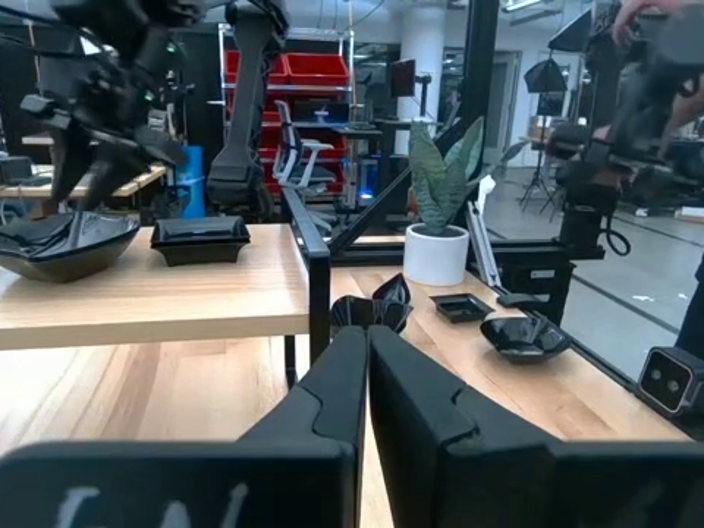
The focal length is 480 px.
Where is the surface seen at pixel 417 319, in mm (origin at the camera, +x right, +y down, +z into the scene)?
(80, 69, 598)

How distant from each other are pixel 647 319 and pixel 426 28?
2814 mm

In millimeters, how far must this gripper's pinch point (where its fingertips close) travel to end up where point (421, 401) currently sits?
39

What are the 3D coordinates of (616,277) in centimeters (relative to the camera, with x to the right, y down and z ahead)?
(167.6, 9.0, 310.3)

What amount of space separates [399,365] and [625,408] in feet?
1.443

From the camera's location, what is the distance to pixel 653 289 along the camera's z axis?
2924 millimetres

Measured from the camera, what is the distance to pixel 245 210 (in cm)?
70.4

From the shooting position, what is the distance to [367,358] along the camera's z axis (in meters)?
0.090

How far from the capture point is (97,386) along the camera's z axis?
43.5cm

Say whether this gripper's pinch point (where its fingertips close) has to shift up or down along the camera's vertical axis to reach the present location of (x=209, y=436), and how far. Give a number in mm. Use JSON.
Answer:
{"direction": "down", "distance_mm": 121}

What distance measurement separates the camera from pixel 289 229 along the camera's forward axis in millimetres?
414

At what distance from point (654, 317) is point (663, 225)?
8.098ft

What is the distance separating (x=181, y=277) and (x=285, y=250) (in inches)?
3.55

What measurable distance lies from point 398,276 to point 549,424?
0.317 meters

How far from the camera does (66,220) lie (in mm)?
295

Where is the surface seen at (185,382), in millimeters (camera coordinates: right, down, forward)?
(-163, 115, 452)

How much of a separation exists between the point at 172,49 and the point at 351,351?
0.520 metres

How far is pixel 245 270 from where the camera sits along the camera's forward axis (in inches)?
11.95

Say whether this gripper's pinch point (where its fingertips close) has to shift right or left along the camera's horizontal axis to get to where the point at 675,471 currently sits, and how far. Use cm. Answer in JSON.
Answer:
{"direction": "right", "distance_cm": 2.0}

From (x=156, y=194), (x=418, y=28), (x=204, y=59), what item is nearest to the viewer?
(x=156, y=194)

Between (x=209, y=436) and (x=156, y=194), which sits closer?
(x=209, y=436)

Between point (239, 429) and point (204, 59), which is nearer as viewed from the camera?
point (239, 429)

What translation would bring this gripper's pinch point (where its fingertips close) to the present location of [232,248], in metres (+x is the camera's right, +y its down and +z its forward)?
(-0.085, -0.031, 0.207)

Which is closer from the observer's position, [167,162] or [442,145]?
[167,162]

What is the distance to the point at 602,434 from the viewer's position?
400mm

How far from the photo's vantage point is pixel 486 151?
2.291 ft

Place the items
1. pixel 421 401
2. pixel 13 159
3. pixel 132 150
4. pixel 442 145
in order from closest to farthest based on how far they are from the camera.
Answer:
pixel 421 401
pixel 132 150
pixel 442 145
pixel 13 159
